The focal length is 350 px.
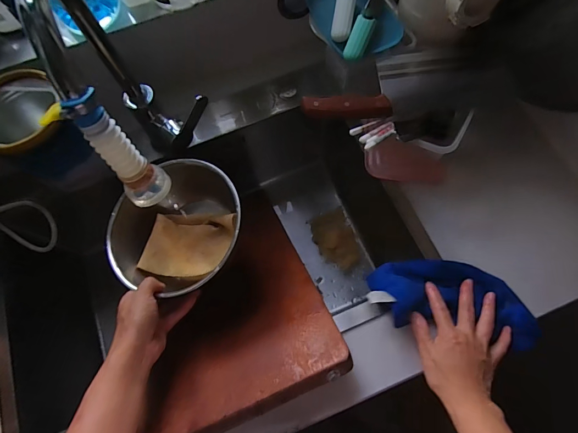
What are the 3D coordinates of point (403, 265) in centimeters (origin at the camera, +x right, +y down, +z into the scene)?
(16.7, 7.1, 50.9)

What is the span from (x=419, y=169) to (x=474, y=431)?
365mm

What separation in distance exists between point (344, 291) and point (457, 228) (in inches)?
10.56

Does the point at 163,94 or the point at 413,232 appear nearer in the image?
the point at 413,232

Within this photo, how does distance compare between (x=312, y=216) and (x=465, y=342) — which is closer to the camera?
(x=465, y=342)

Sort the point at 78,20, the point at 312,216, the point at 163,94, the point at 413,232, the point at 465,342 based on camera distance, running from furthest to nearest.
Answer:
the point at 312,216 > the point at 163,94 > the point at 413,232 > the point at 465,342 > the point at 78,20

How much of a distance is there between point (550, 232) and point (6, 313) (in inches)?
32.75

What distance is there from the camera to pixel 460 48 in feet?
1.79

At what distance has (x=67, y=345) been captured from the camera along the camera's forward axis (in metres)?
0.61

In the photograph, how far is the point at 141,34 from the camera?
591 mm

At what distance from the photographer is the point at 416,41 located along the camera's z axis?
1.791ft

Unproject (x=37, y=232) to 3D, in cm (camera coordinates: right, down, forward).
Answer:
(-41.5, 2.7, 57.7)

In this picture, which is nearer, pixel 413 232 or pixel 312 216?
pixel 413 232

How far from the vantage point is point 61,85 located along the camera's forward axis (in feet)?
0.92

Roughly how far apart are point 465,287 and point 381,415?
17.62 inches

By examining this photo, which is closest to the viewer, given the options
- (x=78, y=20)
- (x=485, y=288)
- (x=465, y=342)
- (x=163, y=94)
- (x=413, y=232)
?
(x=78, y=20)

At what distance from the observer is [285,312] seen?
48.8cm

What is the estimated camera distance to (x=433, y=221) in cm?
54.5

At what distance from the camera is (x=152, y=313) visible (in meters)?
0.41

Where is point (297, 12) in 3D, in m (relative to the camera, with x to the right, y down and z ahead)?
(0.015, -0.350, 0.598)

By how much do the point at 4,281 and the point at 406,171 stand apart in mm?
668

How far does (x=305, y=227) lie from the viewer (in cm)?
76.4

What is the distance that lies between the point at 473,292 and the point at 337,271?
297 mm
